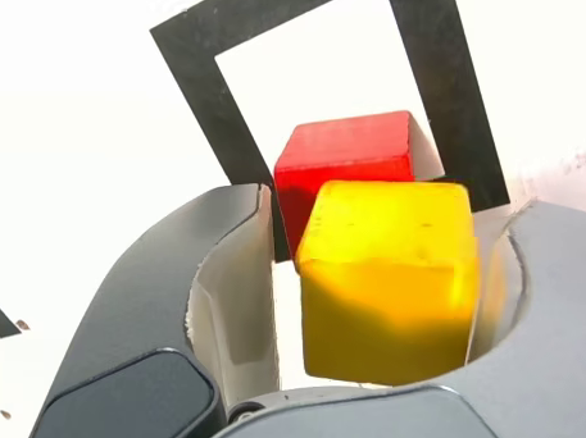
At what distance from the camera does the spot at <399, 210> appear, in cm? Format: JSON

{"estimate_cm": 12.0}

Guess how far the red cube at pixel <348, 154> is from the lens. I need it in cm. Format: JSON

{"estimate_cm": 14.7}

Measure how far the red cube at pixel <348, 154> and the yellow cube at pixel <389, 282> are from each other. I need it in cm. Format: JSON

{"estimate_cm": 5.2}

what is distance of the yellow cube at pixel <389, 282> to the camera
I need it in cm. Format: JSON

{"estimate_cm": 10.6}

